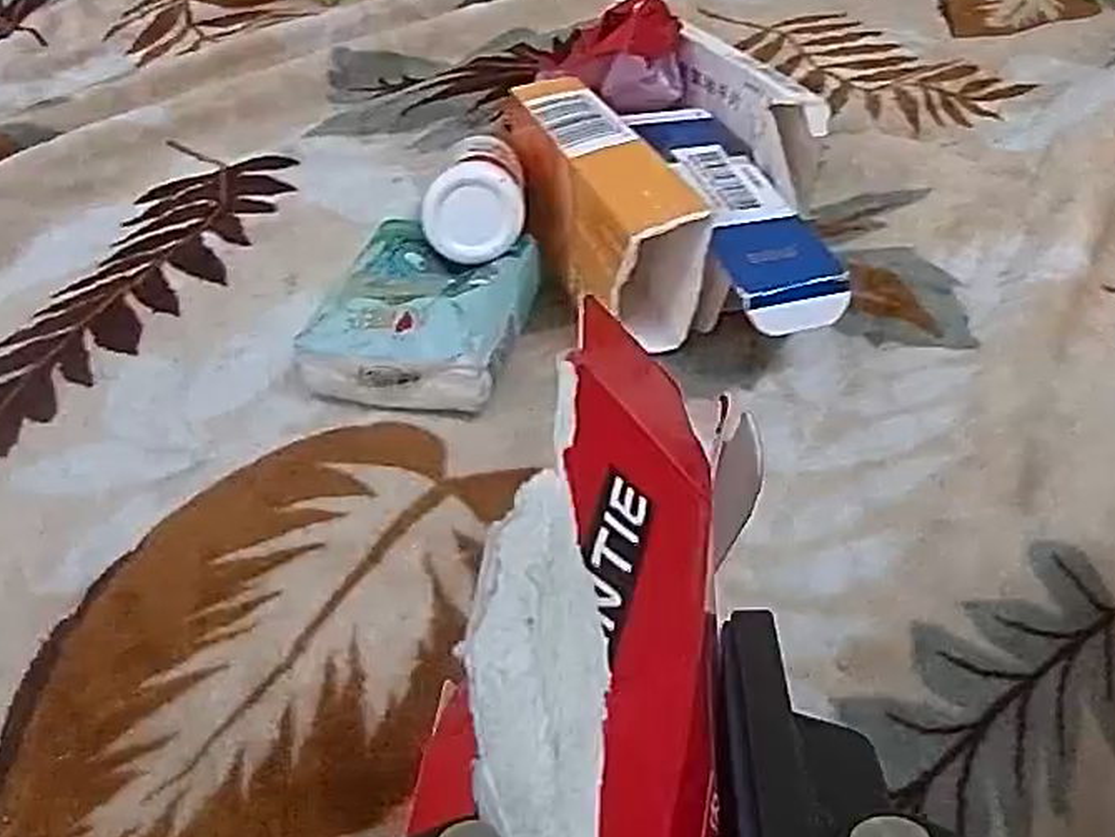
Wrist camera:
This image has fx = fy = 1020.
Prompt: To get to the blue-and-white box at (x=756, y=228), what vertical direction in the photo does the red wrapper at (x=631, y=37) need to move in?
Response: down

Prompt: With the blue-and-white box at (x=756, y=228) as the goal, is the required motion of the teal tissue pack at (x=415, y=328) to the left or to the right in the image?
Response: right

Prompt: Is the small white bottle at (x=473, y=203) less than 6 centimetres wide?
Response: yes

